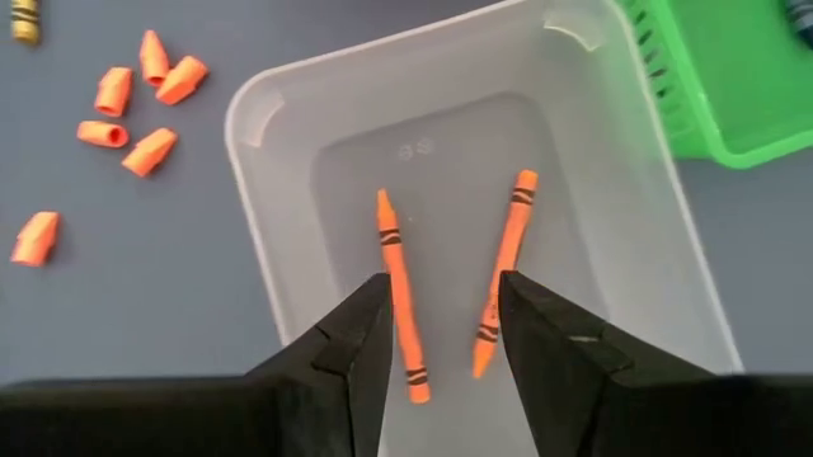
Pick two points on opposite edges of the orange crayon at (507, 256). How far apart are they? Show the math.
Physical span ≈ 9.4 cm
Opposite edges: (477, 378), (530, 170)
Span in the image = √((530 − 477)² + (378 − 170)²) = 215 px
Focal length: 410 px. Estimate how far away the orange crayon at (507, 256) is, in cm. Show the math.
Distance = focal length × physical span / span in the image = 410 × 9.4 / 215 = 17.9 cm
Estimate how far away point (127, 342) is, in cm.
18.7
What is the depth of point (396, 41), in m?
0.13
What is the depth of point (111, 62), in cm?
19.6
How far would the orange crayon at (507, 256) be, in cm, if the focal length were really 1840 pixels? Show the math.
Distance = focal length × physical span / span in the image = 1840 × 9.4 / 215 = 80.4 cm
